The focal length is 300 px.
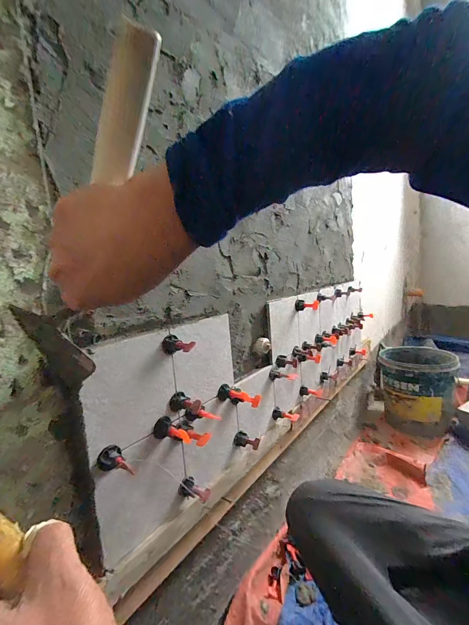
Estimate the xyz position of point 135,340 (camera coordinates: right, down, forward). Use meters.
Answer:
(-0.140, 0.039, 0.424)

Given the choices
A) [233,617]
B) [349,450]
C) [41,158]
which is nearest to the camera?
[41,158]

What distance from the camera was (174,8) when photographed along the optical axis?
0.498m

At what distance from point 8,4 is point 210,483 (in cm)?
71.2

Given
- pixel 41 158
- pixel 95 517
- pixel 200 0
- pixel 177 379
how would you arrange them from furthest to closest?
pixel 200 0 → pixel 177 379 → pixel 95 517 → pixel 41 158

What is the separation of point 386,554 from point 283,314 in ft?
1.662

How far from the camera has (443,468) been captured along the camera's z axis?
111.4 cm

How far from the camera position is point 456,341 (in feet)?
7.900

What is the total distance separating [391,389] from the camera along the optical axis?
137.1 cm

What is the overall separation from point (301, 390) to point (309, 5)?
1125 mm

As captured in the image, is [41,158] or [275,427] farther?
[275,427]

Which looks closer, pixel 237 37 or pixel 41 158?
pixel 41 158

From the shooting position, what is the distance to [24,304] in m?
0.339

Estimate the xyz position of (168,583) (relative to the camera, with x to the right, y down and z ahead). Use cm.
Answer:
(-11.5, 47.4, 52.6)

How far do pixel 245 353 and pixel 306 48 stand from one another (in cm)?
93.3

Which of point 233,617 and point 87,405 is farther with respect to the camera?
point 233,617

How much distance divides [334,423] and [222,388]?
0.815m

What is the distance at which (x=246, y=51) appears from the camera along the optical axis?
2.118 feet

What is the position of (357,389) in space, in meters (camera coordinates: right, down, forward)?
(0.557, 0.352, 1.366)

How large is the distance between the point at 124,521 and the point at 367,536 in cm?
35.3

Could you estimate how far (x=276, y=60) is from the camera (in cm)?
77.7

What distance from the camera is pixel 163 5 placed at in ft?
1.575

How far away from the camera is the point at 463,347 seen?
92.95 inches
